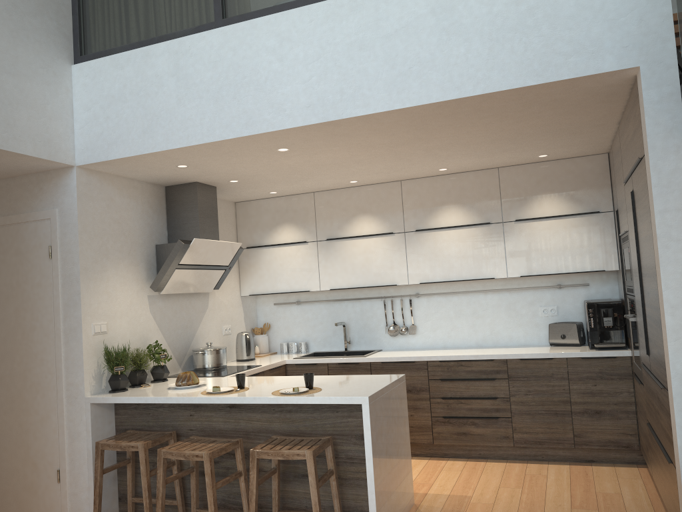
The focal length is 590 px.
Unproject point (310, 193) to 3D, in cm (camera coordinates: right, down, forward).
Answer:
(-30, -60, 567)

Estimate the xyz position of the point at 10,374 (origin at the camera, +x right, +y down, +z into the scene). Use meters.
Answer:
(-2.32, 0.83, 4.15)

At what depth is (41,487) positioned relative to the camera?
402 cm

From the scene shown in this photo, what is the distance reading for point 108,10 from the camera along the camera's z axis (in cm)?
401

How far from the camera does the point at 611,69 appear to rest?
9.34 feet

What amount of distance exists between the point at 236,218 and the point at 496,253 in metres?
2.57

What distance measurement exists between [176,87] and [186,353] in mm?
2284

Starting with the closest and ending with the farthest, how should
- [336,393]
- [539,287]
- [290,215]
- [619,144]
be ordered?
[336,393], [619,144], [539,287], [290,215]

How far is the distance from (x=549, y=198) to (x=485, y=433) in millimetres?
1990

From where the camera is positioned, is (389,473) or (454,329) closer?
(389,473)

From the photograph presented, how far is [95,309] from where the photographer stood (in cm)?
407

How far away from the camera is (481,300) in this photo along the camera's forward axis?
5.38 meters

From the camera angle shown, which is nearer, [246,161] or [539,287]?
[246,161]

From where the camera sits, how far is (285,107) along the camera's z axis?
11.4 feet

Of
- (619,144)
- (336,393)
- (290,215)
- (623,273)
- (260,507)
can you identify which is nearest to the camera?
(336,393)

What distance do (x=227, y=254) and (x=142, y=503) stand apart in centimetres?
205

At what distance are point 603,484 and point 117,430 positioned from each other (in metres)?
3.36

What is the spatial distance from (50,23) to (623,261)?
432 cm

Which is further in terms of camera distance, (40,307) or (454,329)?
(454,329)

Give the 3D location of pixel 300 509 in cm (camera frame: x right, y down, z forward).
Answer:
(-25, 153, 358)

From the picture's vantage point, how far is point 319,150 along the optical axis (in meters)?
4.03

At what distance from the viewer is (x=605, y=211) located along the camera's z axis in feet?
15.6

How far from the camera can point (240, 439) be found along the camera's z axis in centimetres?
351
